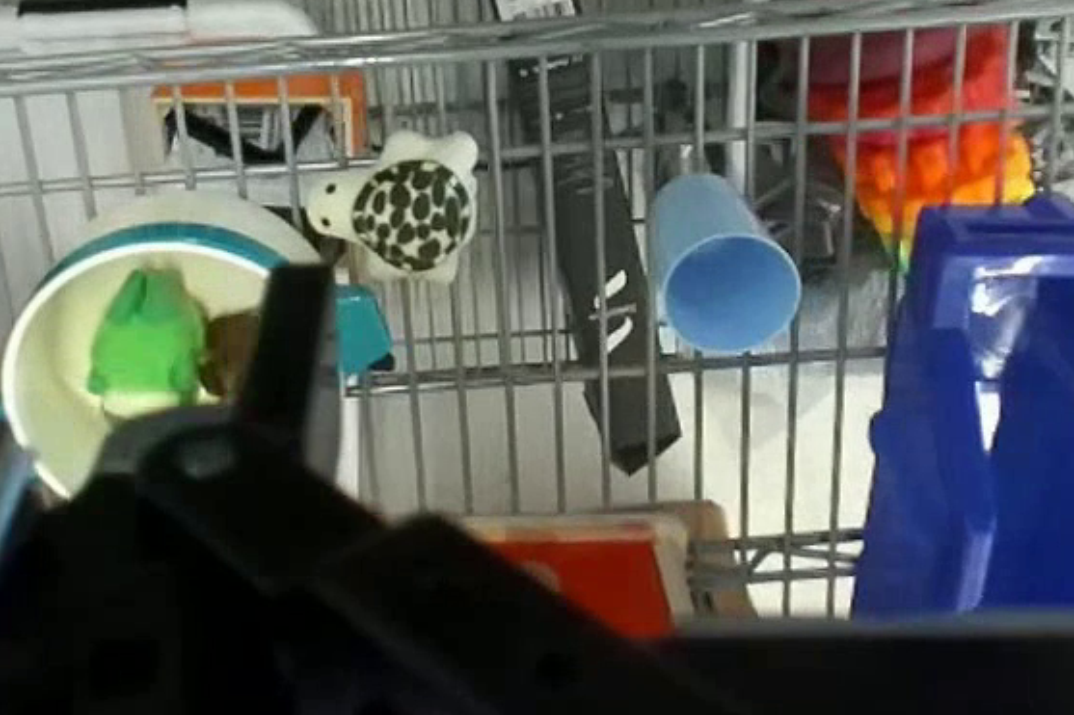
Operator: If this image were projected onto a see-through screen, is the cup on the left or right for viewers on the projector's side?
(1) right
(2) left
Robot: 1
Operator: Stitching this image onto the right end of a panorama, would the cup sit nearer the stitch line than the far edge?
(1) yes
(2) no
Robot: 2
